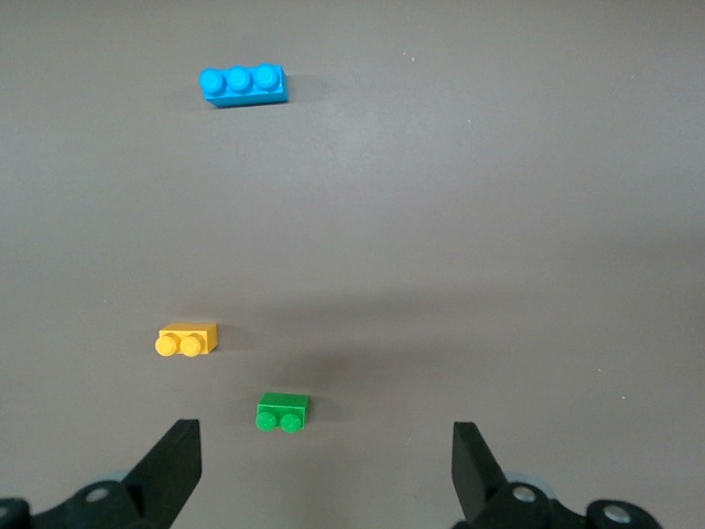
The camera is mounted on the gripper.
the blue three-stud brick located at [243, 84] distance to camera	19.3 in
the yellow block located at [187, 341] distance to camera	21.1 in
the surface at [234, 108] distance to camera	21.3 in
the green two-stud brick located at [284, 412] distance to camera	21.8 in
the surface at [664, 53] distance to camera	20.6 in
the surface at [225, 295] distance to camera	22.7 in
